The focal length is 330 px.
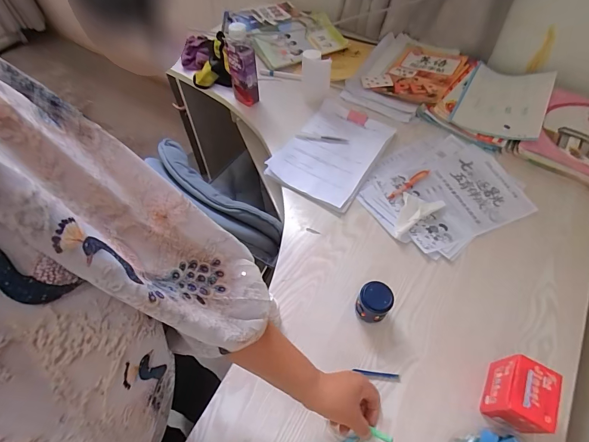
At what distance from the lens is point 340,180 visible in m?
0.771

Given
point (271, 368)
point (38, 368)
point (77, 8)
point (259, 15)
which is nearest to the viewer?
point (38, 368)

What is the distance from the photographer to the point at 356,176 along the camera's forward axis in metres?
0.774

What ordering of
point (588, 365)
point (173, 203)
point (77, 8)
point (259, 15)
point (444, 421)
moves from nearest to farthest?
point (173, 203) → point (444, 421) → point (588, 365) → point (259, 15) → point (77, 8)

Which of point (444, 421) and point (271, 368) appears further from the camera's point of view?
point (444, 421)

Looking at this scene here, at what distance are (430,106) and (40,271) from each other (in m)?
0.915

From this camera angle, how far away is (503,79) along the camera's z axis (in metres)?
0.953

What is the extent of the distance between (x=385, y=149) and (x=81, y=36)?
1966 mm

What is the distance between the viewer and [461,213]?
0.734m

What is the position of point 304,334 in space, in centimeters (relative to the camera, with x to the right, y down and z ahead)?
(1.7, 20.5, 60.2)

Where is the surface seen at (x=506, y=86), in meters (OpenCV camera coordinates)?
(0.589, -0.373, 0.928)

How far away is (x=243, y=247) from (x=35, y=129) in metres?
0.240

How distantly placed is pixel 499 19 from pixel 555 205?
54.4 centimetres

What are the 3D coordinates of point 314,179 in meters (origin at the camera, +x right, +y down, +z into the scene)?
(0.048, -0.097, 0.783)

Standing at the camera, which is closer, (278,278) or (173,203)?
(173,203)

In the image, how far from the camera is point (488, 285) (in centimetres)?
63.8

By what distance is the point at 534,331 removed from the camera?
593mm

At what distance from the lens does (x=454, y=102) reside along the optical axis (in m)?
0.900

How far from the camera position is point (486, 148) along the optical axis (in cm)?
82.4

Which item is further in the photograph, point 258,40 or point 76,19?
point 76,19

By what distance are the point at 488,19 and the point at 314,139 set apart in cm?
60.3

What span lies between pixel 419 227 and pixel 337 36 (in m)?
0.717

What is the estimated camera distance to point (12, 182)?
173 mm
